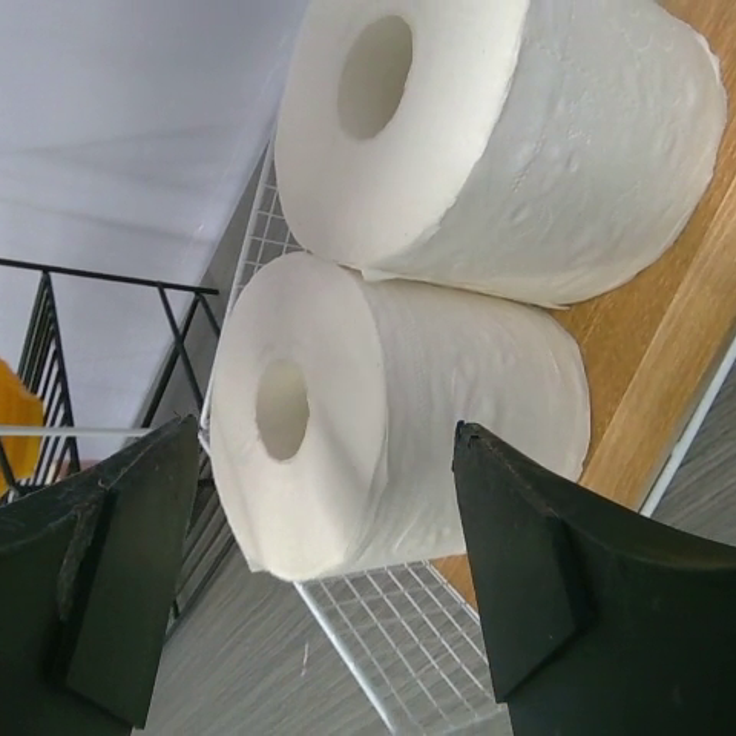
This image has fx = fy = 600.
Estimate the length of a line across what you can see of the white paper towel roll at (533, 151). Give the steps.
Real span ≈ 14.4 cm
Edges: (275, 151), (715, 151)
Apparent span = 715 − 275 = 440 px
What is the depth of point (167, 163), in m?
0.486
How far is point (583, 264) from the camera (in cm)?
19.2
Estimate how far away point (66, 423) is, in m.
0.351
